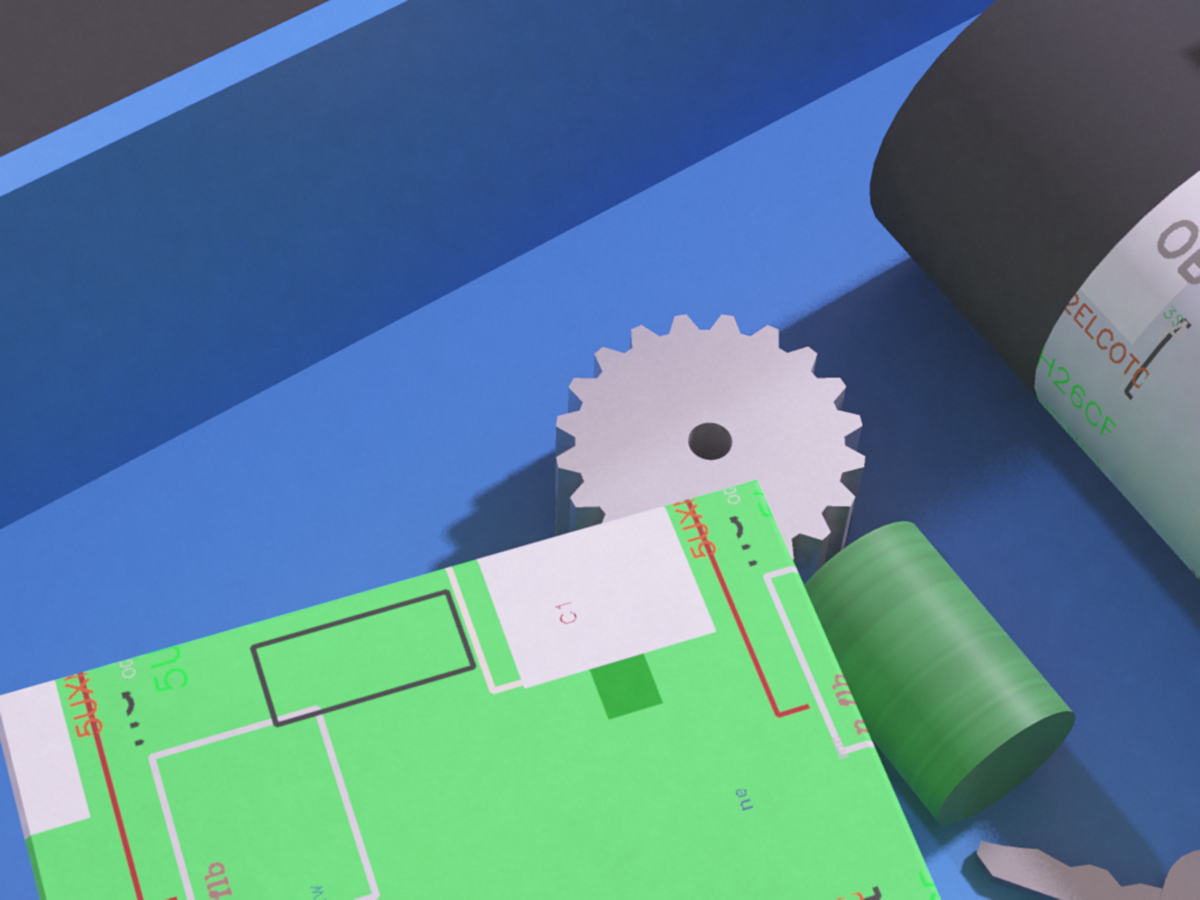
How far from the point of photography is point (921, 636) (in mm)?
352

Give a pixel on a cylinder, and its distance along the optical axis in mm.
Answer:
(935, 673), 349 mm

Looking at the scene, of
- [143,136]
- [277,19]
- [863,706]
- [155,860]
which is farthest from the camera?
[277,19]

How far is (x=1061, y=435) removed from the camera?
39.8 cm

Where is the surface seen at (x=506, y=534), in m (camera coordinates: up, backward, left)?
(-0.013, -0.386, 0.014)

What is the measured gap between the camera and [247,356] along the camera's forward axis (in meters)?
0.39

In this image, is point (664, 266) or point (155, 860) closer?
point (155, 860)

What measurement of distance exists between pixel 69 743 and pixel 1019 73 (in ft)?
0.54

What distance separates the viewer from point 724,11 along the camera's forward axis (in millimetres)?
394

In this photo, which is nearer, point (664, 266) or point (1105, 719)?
point (1105, 719)

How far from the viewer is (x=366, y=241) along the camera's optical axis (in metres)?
0.38

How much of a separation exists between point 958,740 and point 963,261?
7.2 centimetres

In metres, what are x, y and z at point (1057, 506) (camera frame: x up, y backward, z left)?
(-0.009, -0.391, -0.070)

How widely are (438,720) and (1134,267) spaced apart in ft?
0.40

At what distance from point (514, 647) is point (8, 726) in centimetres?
5.9

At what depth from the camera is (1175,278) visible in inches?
13.72

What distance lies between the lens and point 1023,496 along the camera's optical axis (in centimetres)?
39.2

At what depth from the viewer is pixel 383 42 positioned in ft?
1.15
